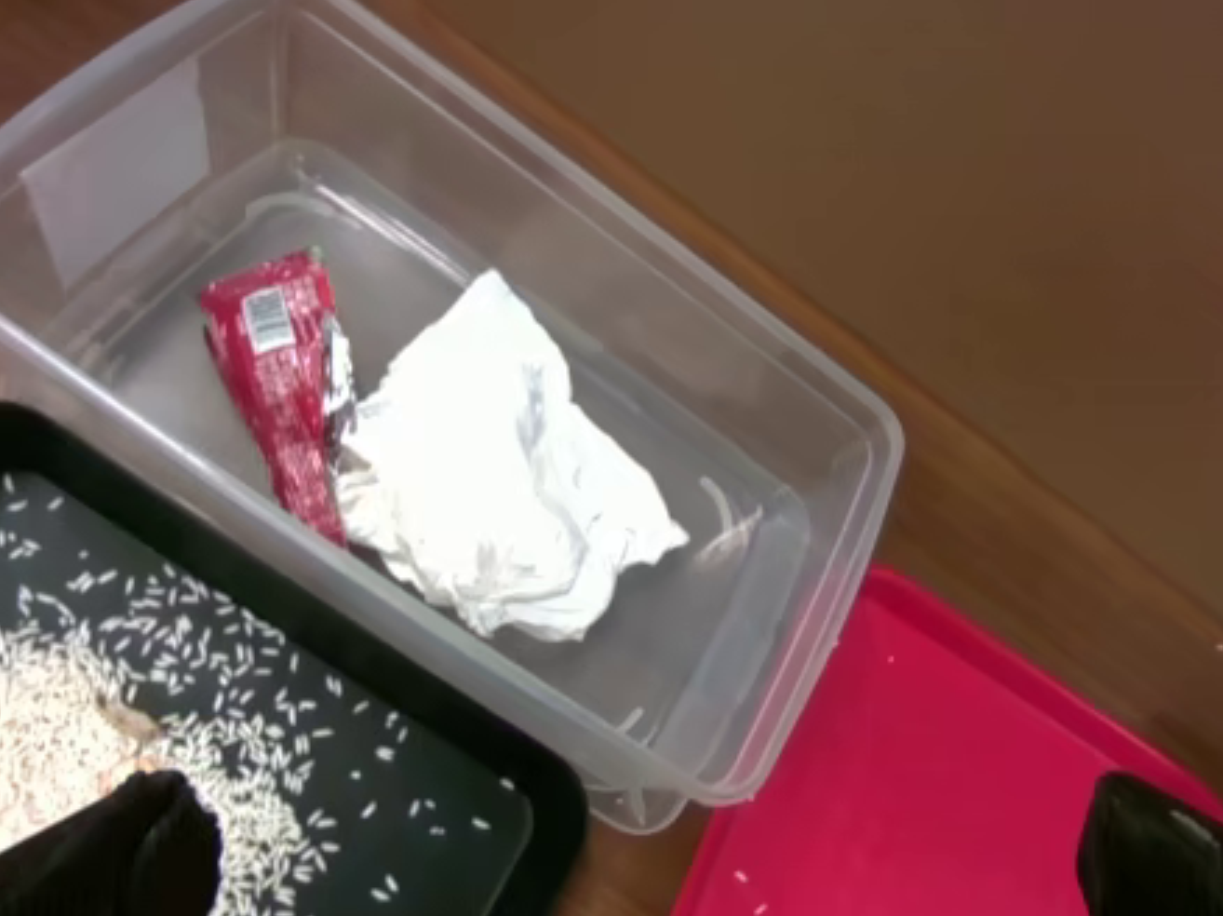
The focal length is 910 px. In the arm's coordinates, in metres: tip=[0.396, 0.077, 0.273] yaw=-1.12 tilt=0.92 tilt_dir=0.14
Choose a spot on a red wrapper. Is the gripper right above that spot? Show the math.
Red wrapper: at (272, 305)
Where the gripper would land: (359, 863)
Error right in the picture: about -0.066 m
Error up in the picture: about 0.215 m
Picture right, in the arm's axes = (cos(yaw), sin(yaw)) = (cos(-1.12), sin(-1.12)) = (0.436, -0.900)
Picture up, in the arm's axes = (-sin(yaw), cos(yaw)) = (0.900, 0.436)
Move = error right * picture right + error up * picture up = -0.066 * (0.436, -0.900) + 0.215 * (0.900, 0.436) = (0.165, 0.153) m
Target = tip + move = (0.396, 0.077) + (0.165, 0.153) = (0.561, 0.230) m
Length of the move = sqrt(0.165^2 + 0.153^2) = 0.225 m
Lined up (within 0.02 m)? 0.225 >= 0.02, so no
